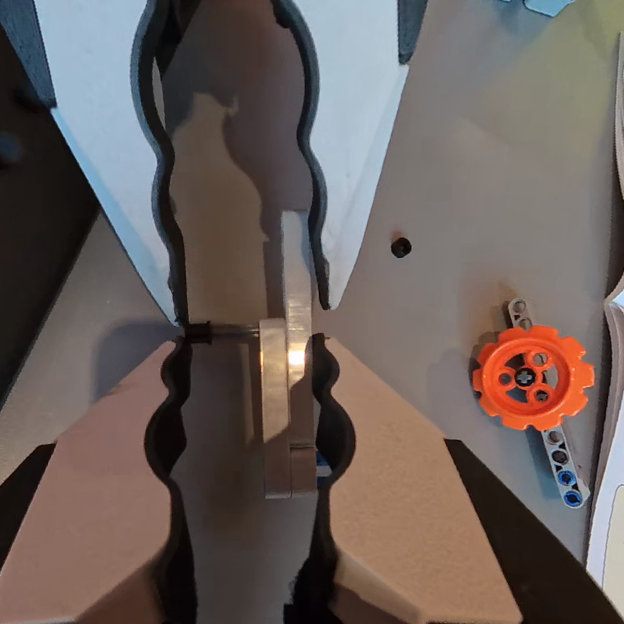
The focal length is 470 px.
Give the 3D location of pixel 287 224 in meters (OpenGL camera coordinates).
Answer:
(-0.009, 0.025, -0.149)

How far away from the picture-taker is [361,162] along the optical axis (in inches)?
4.94

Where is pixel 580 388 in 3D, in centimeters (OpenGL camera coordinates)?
(9.5, -3.0, -18.0)

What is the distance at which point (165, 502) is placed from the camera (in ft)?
0.24

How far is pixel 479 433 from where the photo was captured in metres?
0.20

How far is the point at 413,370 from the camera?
0.19 m

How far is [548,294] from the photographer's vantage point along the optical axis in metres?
0.24

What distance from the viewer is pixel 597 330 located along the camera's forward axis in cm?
24.6

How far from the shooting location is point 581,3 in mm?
327

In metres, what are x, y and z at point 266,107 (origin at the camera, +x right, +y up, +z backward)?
(-0.020, 0.079, -0.204)

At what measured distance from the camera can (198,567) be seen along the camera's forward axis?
0.13 meters

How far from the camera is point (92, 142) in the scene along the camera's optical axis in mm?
115
